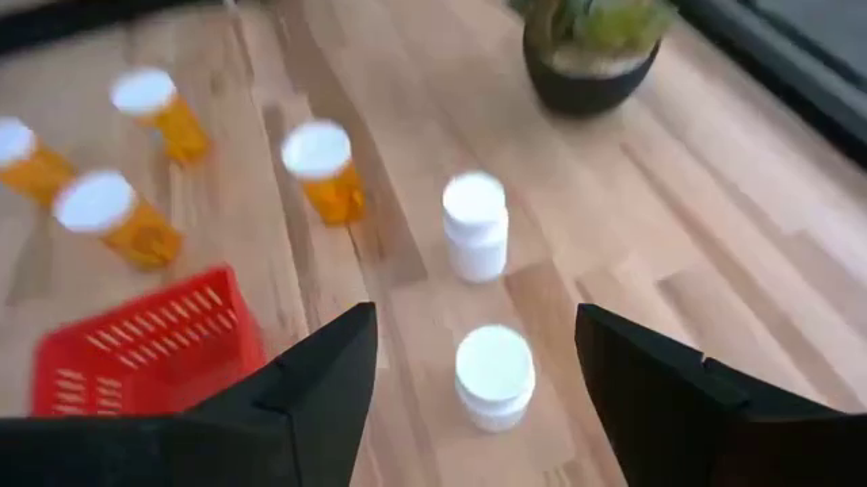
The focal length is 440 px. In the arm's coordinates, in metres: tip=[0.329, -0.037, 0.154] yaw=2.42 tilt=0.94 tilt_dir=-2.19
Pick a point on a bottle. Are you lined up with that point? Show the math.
Bottle: pixel (474, 195)
Going straight down, the gripper lands at: (496, 412)
Gap right in the image ≈ -0.005 m
Gap up in the image ≈ 0.114 m
Image right, in the arm's axes = (cos(yaw), sin(yaw)) = (cos(2.42), sin(2.42)) = (-0.751, 0.661)
Image up, in the arm's axes = (-sin(yaw), cos(yaw)) = (-0.661, -0.751)
Move = gap right × image right + gap up × image up = -0.005 × (-0.751, 0.661) + 0.114 × (-0.661, -0.751) = (-0.072, -0.089) m
New position = tip + move = (0.329, -0.037) + (-0.072, -0.089) = (0.257, -0.126) m
Length of the move = √((-0.072)² + (-0.089)²) = 0.114 m
Lined up (within 0.02 m)? 0.114 ≥ 0.02, so no
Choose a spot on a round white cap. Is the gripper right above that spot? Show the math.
Round white cap: pixel (317, 148)
Going straight down, the gripper lands at: (496, 412)
Gap right in the image ≈ -0.107 m
Gap up in the image ≈ 0.166 m
Image right, in the arm's axes = (cos(yaw), sin(yaw)) = (cos(2.42), sin(2.42)) = (-0.751, 0.661)
Image up, in the arm's axes = (-sin(yaw), cos(yaw)) = (-0.661, -0.751)
Move = gap right × image right + gap up × image up = -0.107 × (-0.751, 0.661) + 0.166 × (-0.661, -0.751) = (-0.029, -0.195) m
New position = tip + move = (0.329, -0.037) + (-0.029, -0.195) = (0.300, -0.232) m
Length of the move = √((-0.029)² + (-0.195)²) = 0.197 m
Lined up (within 0.02 m)? 0.197 ≥ 0.02, so no
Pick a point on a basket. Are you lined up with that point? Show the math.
Basket: pixel (142, 359)
Going straight down, the gripper lands at: (496, 412)
Gap right in the image ≈ -0.221 m
Gap up in the image ≈ 0.042 m
Image right, in the arm's axes = (cos(yaw), sin(yaw)) = (cos(2.42), sin(2.42)) = (-0.751, 0.661)
Image up, in the arm's axes = (-sin(yaw), cos(yaw)) = (-0.661, -0.751)
Move = gap right × image right + gap up × image up = -0.221 × (-0.751, 0.661) + 0.042 × (-0.661, -0.751) = (0.138, -0.178) m
New position = tip + move = (0.329, -0.037) + (0.138, -0.178) = (0.467, -0.215) m
Length of the move = √(0.138² + (-0.178)²) = 0.225 m
Lined up (within 0.02 m)? 0.225 ≥ 0.02, so no
